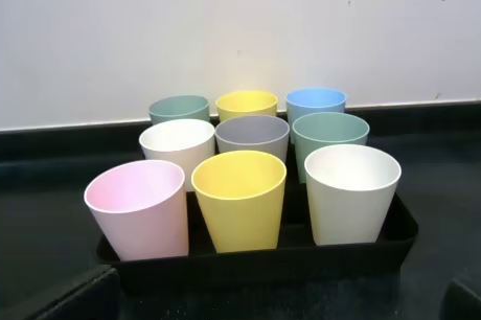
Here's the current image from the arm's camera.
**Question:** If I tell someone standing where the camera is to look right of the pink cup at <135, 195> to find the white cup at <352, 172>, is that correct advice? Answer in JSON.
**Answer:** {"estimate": "yes"}

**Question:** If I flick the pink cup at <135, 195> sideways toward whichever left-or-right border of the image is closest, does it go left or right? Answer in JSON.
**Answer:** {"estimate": "left"}

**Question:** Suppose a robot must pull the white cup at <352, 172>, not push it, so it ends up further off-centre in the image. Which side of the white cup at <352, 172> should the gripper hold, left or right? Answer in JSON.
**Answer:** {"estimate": "right"}

